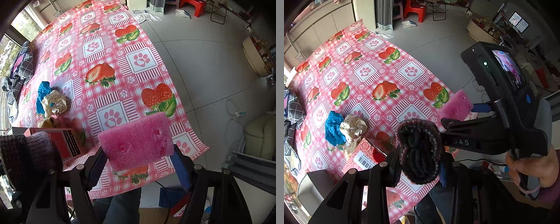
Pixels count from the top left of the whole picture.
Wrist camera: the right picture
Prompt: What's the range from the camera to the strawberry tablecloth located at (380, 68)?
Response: It's about 34.7cm away.

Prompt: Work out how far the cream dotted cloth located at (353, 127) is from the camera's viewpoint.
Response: Roughly 24.6cm from the viewpoint.

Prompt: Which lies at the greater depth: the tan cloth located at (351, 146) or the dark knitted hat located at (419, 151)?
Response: The tan cloth is deeper.

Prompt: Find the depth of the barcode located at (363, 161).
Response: Maybe 13.6cm.

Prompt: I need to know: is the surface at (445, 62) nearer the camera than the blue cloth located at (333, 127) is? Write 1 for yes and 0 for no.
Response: 0

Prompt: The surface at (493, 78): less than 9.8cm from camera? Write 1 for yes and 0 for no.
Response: 1

